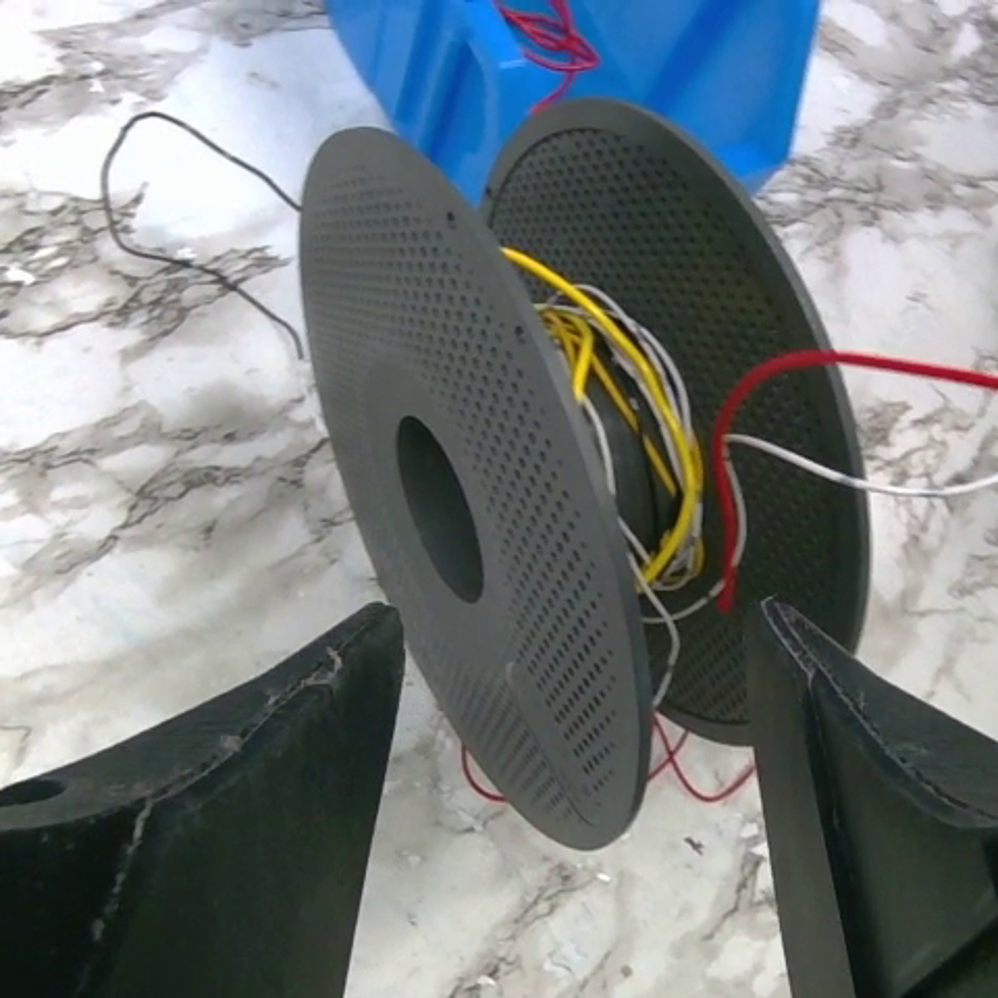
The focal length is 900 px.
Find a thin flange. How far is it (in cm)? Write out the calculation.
Location: (481, 504)
Opposite edges: (345, 131), (607, 843)
Span in pixels = √((607 - 345)² + (843 - 131)²) = 759 px
Physical span ≈ 18.1 cm
Distance = focal length × physical span / span in pixels = 900 × 18.1 / 759 = 21.5 cm
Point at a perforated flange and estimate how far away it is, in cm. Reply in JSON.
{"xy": [616, 198], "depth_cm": 23.6}
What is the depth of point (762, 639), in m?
0.134
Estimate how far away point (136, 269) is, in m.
0.334
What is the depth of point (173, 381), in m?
0.329
